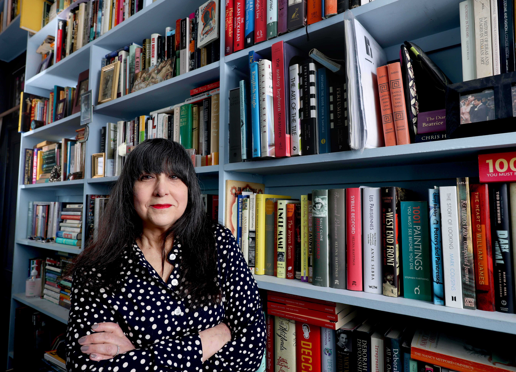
Measure the green book @ (415, 251) to the 'remedios varo' book @ (466, 243), straight line. Give it in centimetres. Number only.
Answer: 10
i need the depth for the 'remedios varo' book @ (466, 243)
Give it in centimetres. Number only.
Answer: 70
Range to the white book @ (450, 247) (centimetres)? Number only.
Answer: 71
For the log: distance between the orange book @ (398, 104) and the pink book @ (354, 238) (centimetres)? Number only.
Answer: 32
